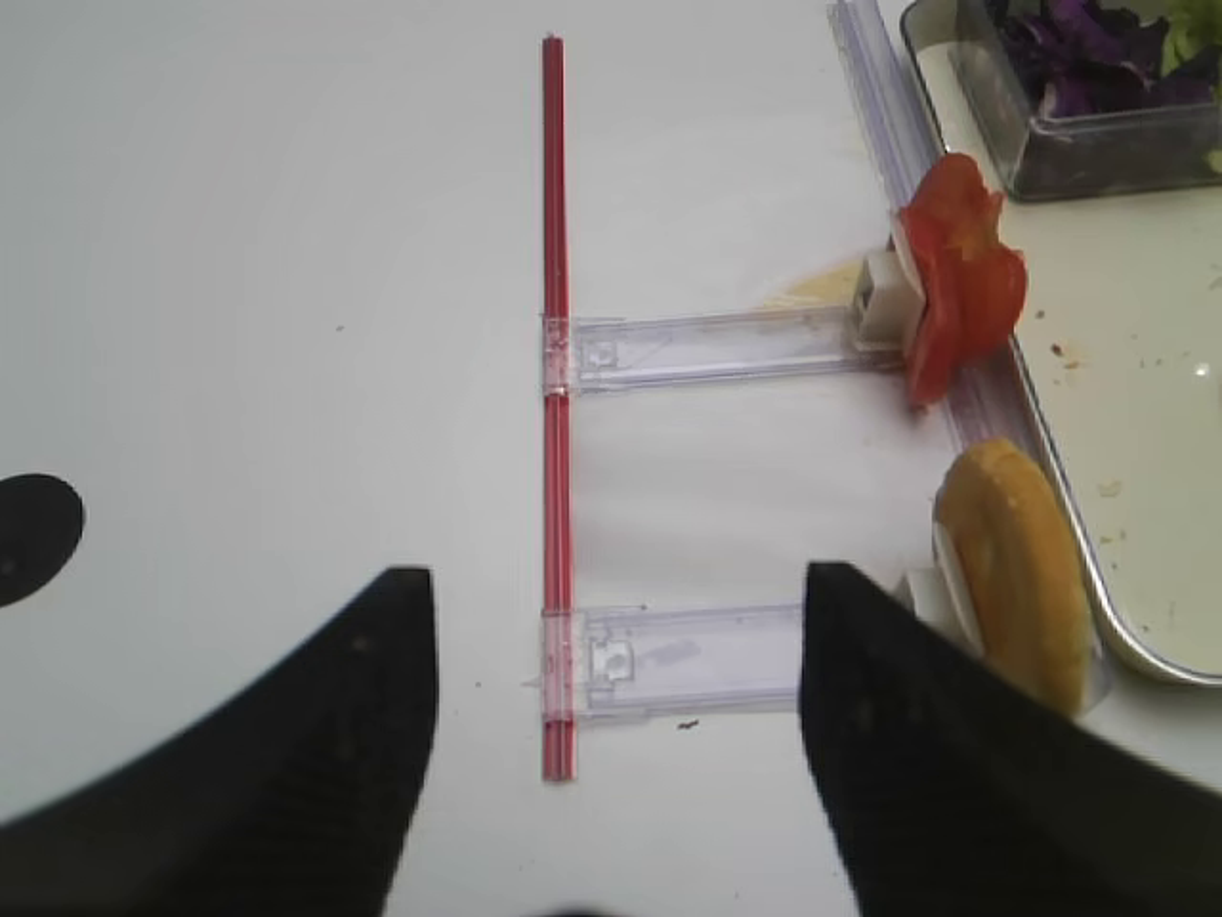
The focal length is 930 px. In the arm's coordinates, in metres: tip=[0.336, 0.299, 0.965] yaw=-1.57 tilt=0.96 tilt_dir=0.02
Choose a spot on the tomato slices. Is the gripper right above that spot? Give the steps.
Tomato slices: at (965, 277)
Going straight down, the gripper lands at: (630, 870)
Offset right in the image ≈ 0.131 m
Offset up in the image ≈ 0.195 m
Image right, in the arm's axes = (cos(yaw), sin(yaw)) = (cos(-1.57), sin(-1.57)) = (0.001, -1.000)
Image up, in the arm's axes = (-sin(yaw), cos(yaw)) = (1.000, 0.001)
Move = offset right × image right + offset up × image up = 0.131 × (0.001, -1.000) + 0.195 × (1.000, 0.001) = (0.195, -0.131) m
Target = tip + move = (0.336, 0.299) + (0.195, -0.131) = (0.531, 0.168) m
Length of the move = √(0.195² + (-0.131)²) = 0.235 m
Lined up (within 0.02 m)? 0.235 ≥ 0.02, so no
